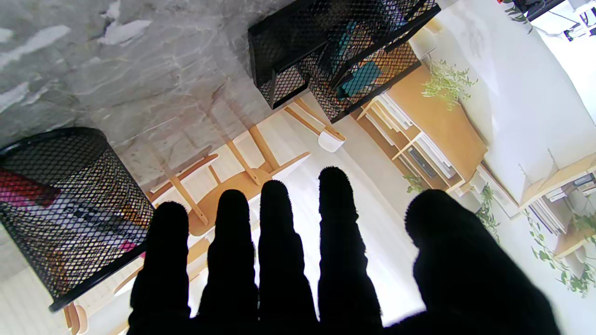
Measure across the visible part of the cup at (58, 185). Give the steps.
Actual span ≈ 9.9 cm
Edges: (30, 136), (111, 274)
Span in pixels = √((111 - 30)² + (274 - 136)²) = 160 px
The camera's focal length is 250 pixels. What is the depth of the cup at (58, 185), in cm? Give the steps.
Depth = focal length · actual span / span in pixels = 250 · 9.9 / 160 = 15.5 cm
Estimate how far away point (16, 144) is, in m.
0.15
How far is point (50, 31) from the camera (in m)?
0.11
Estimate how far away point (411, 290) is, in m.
0.45
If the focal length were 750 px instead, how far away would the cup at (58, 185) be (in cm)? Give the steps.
Depth = focal length · actual span / span in pixels = 750 · 9.9 / 160 = 46.4 cm
